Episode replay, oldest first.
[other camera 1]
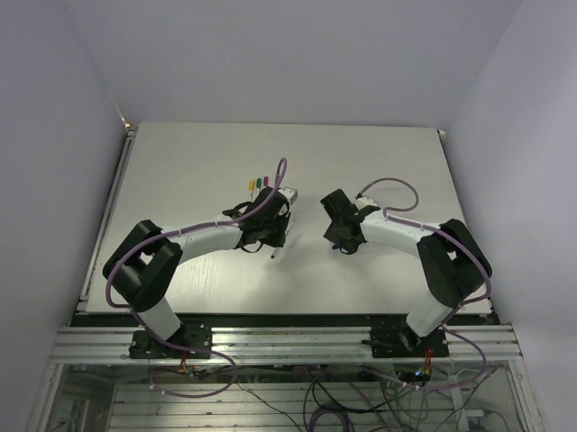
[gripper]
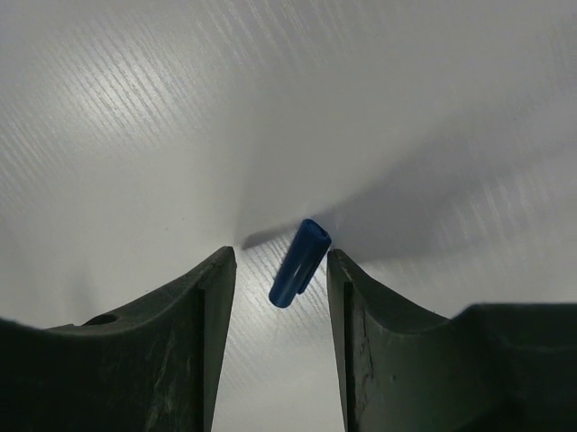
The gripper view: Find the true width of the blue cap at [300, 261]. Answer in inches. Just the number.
0.6

